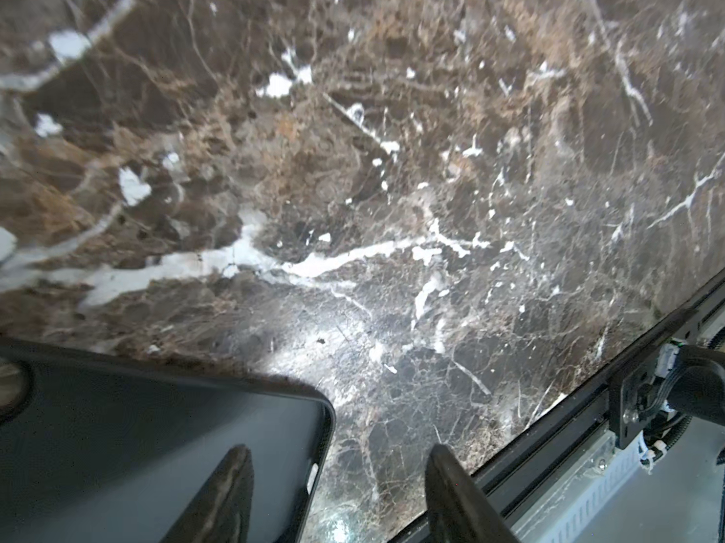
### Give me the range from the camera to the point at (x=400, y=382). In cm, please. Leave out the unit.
17.5

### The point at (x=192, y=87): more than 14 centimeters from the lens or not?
No.

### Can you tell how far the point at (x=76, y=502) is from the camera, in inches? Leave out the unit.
3.9

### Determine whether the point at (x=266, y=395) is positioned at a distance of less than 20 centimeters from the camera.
Yes.

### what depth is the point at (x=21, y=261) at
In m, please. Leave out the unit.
0.088

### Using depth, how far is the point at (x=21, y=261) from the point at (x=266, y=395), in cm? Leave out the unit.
8.9

